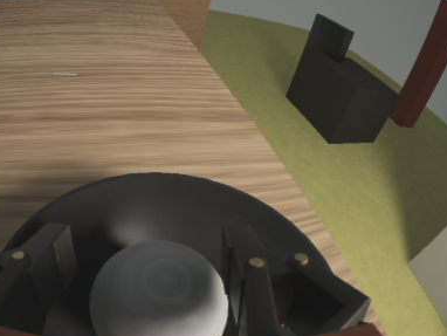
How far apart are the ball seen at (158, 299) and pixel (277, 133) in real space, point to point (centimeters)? Just about 175.2 cm.
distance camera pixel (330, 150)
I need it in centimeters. 182.8 cm, roughly.
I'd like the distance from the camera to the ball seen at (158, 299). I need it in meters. The depth is 0.101 m.
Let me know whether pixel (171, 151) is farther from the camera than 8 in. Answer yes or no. Yes
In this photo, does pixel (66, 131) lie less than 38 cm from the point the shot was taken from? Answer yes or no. Yes
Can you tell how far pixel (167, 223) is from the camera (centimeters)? The camera is 18.4 cm from pixel (167, 223).
